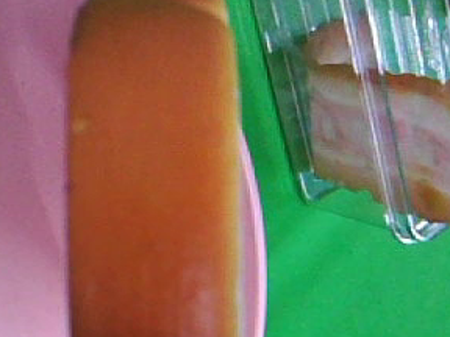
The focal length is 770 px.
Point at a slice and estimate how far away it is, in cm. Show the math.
Location: (152, 74)
Edge pixels: (71, 291), (240, 289)
Size in the image = √((240 − 71)² + (291 − 289)²) = 169 px
Physical size ≈ 1.7 cm
Distance = focal length × physical size ÷ size in the image = 770 × 1.7 ÷ 169 = 7.7 cm
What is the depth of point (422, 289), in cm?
32.5
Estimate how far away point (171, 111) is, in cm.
7.5
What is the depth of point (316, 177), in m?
0.270
